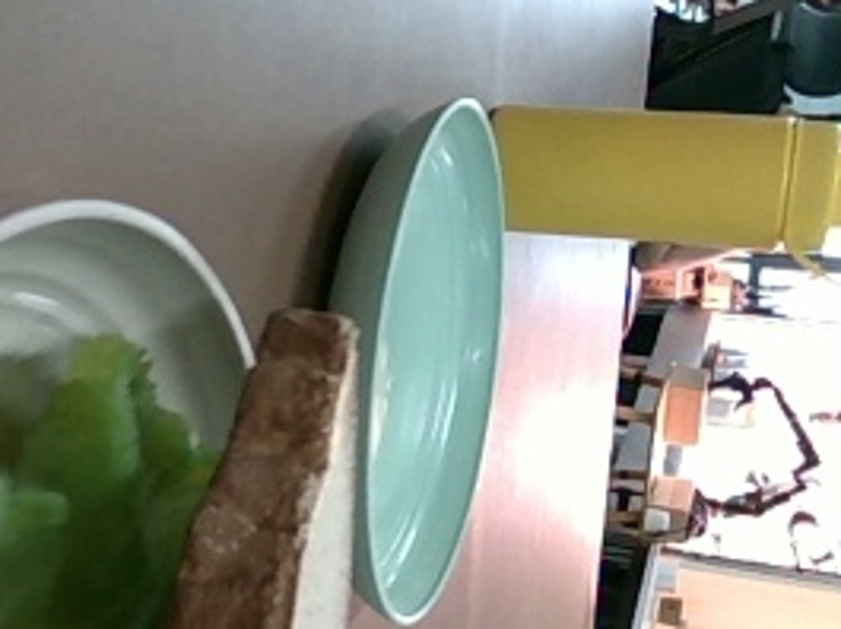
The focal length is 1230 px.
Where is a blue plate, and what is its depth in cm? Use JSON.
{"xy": [414, 325], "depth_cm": 51.1}
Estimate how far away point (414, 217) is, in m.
0.482
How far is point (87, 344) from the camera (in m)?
0.228
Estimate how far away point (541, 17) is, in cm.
74.1
